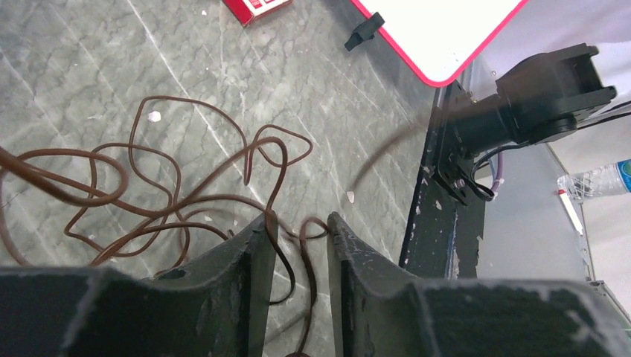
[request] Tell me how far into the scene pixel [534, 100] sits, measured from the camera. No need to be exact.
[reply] 32 cm
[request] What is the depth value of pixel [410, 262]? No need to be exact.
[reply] 30 cm
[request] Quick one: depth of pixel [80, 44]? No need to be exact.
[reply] 18 cm
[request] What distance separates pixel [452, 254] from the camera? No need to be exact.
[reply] 34 cm
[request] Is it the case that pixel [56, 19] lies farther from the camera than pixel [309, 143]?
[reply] nope
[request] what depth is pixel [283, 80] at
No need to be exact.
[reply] 27 cm
